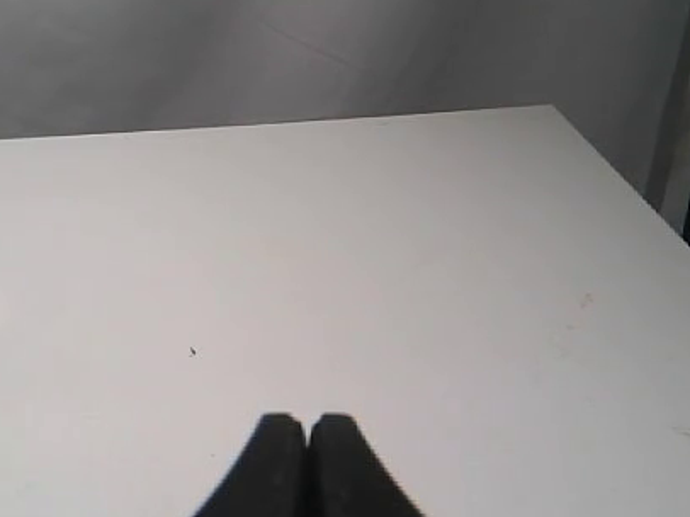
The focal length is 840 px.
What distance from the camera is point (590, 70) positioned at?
0.925m

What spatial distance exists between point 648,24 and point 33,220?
676 mm

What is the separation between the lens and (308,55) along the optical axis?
86.5cm

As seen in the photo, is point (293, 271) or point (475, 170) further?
point (475, 170)

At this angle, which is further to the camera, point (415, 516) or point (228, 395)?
point (228, 395)

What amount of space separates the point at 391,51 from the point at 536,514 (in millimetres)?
625

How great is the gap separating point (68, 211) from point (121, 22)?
0.352 meters

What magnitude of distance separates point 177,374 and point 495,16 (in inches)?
24.03

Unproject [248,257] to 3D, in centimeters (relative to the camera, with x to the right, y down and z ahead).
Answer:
(-5.7, -0.1, 49.2)

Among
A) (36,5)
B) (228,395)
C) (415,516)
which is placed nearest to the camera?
(415,516)

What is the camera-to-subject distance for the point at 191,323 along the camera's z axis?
43.6cm

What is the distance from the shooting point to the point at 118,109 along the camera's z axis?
2.833 feet

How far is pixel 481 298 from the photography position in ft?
1.515

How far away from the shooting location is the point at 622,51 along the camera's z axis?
0.918 metres

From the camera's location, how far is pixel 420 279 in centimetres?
47.6

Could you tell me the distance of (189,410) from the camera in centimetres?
38.1

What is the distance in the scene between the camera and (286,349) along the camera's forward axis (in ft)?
1.376

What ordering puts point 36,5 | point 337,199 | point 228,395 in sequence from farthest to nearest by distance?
point 36,5, point 337,199, point 228,395

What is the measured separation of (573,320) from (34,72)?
0.615 m

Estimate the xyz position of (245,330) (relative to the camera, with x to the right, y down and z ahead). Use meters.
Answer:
(-0.052, 0.038, 0.432)

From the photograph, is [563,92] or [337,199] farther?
[563,92]

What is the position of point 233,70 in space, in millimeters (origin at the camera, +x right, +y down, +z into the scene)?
(-115, -193, 862)

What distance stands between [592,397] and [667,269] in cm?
12.9
